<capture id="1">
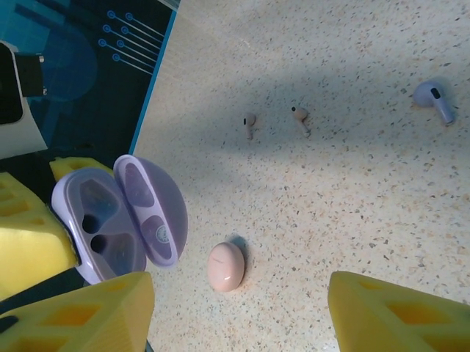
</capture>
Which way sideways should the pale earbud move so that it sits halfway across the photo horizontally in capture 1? left
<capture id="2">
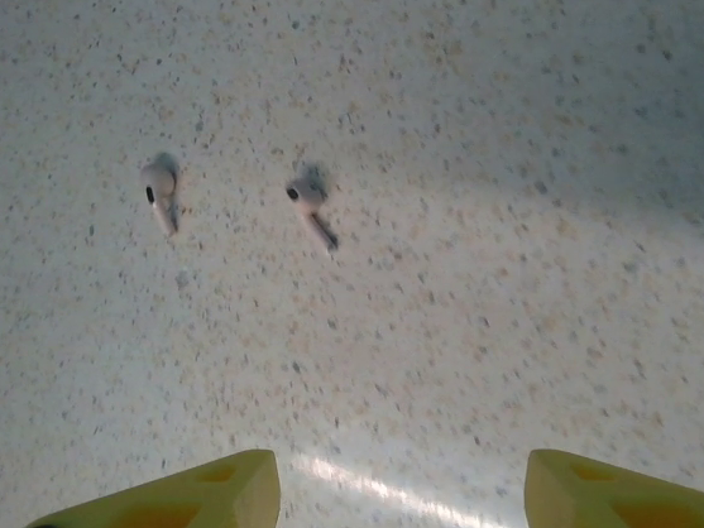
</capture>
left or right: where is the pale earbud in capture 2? left
